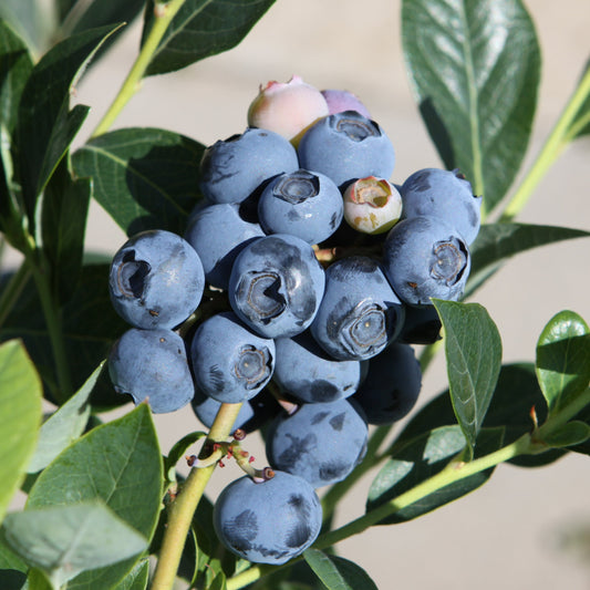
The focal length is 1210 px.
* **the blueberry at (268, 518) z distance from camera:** 176 millimeters
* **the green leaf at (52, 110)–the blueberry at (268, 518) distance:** 75 millimeters
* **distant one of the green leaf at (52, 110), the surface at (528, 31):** The surface at (528, 31)
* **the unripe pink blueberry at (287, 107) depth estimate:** 188 millimeters
